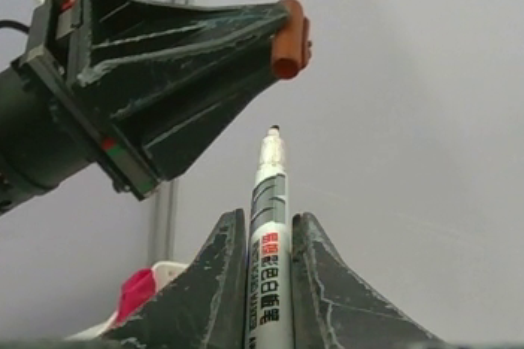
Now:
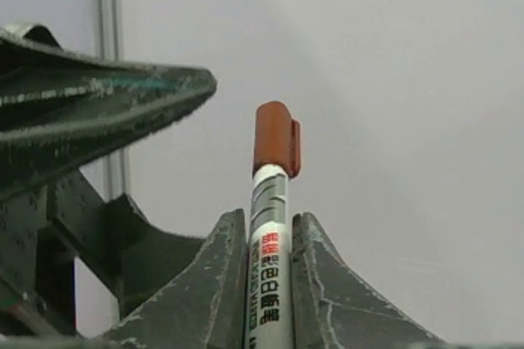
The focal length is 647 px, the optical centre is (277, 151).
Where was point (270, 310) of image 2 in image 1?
on the gripper
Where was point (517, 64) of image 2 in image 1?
out of view
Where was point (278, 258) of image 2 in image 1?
on the gripper
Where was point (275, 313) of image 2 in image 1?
on the gripper
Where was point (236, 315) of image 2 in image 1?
on the gripper
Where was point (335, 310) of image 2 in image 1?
on the gripper
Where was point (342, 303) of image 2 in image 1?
on the gripper
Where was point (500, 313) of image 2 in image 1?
out of view
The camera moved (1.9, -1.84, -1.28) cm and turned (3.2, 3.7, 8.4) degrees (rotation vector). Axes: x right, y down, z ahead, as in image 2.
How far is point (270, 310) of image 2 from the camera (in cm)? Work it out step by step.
Same point in image 1: it moves with the camera, so can't triangulate
Depth by eye ≈ 11.0 cm
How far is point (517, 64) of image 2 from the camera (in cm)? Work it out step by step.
Same point in image 1: out of view, so can't triangulate
Depth by eye ≈ 70.1 cm
